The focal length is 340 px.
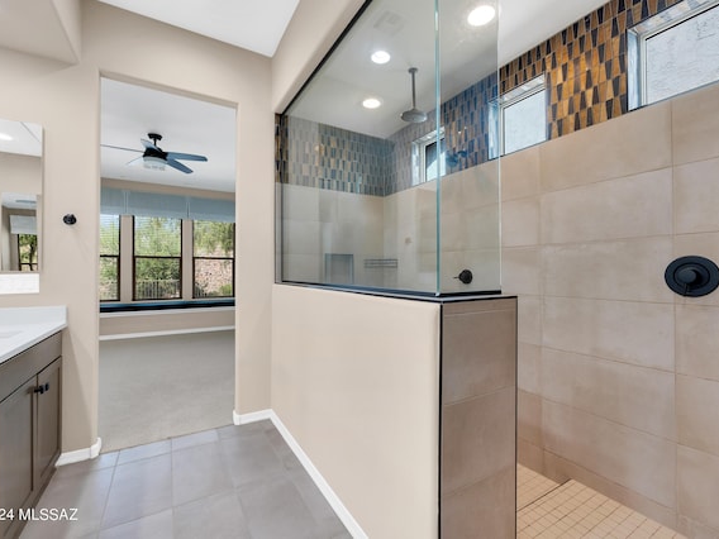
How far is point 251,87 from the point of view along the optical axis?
9.32 ft

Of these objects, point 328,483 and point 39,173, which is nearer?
point 328,483

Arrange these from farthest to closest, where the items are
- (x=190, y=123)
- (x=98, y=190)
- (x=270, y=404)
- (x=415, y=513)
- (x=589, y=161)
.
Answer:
(x=190, y=123) → (x=270, y=404) → (x=98, y=190) → (x=589, y=161) → (x=415, y=513)

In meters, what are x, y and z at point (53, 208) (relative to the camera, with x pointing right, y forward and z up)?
(-1.94, 2.24, 0.39)

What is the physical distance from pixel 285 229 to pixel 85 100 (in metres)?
1.53

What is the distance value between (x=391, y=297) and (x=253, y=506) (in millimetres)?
1384

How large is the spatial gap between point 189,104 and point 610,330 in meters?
4.21

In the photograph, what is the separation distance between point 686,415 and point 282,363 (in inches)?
94.8

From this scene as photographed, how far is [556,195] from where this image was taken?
7.11 feet

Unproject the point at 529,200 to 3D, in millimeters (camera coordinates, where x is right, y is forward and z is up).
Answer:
(1199, 2334, 484)

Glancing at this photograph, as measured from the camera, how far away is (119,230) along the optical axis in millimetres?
6617

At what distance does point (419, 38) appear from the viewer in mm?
1584

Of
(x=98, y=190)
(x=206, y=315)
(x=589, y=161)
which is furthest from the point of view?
(x=206, y=315)

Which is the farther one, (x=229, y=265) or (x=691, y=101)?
(x=229, y=265)

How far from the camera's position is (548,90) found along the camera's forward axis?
2294 mm

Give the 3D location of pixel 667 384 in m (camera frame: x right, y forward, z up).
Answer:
(1.57, 1.67, -0.59)

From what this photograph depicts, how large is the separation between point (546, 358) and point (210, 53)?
3357 mm

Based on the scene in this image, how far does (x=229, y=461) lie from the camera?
7.39ft

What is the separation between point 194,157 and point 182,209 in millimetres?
2839

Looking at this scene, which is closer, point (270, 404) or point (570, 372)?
point (570, 372)

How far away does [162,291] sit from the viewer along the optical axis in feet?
23.0

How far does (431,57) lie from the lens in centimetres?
150

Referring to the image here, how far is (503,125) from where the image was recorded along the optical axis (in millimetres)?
2678
